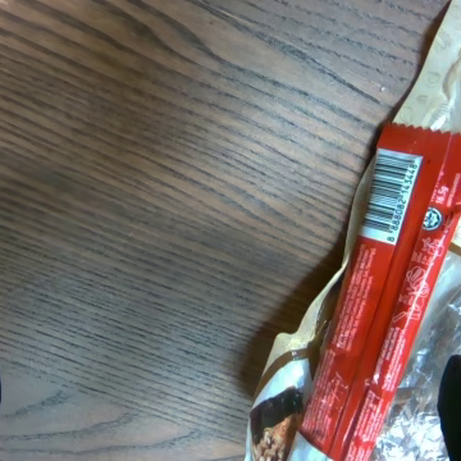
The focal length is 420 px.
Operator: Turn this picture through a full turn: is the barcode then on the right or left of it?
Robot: right
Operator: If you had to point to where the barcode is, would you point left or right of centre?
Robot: right
